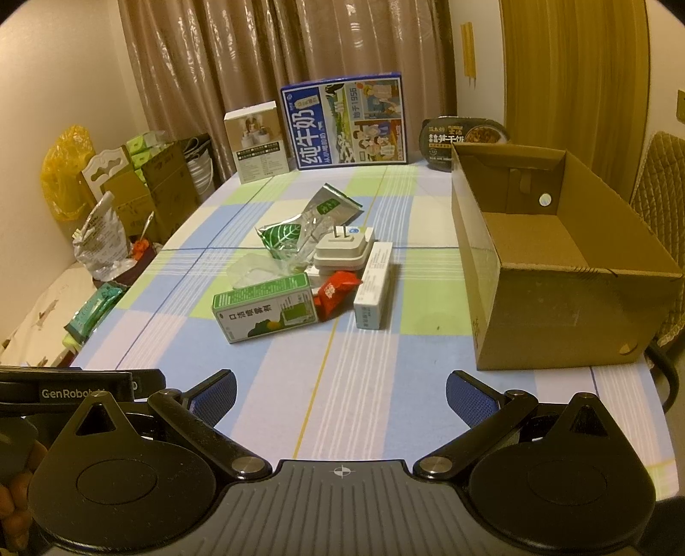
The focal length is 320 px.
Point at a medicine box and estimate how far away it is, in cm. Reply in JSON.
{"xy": [279, 303], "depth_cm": 34.6}
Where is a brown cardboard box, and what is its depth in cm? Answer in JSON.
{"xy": [572, 282], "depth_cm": 20.9}
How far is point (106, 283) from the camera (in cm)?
79.3
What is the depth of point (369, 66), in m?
1.243
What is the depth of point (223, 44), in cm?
120.0
